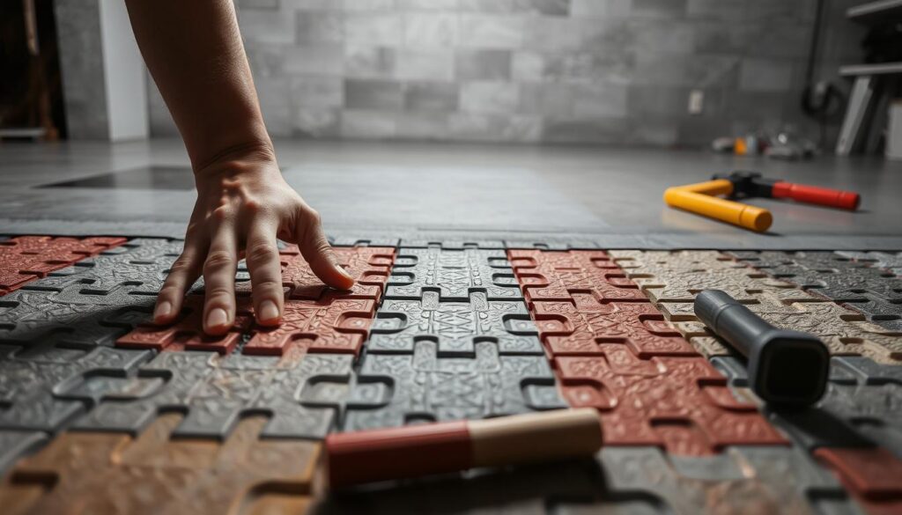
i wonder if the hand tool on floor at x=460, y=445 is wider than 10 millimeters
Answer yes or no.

yes

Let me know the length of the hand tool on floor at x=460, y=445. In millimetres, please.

151

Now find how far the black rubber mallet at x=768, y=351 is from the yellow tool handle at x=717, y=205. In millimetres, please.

634

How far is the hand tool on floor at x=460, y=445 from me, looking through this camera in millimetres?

413

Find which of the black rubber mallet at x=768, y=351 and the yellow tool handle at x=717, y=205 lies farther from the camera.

yellow tool handle

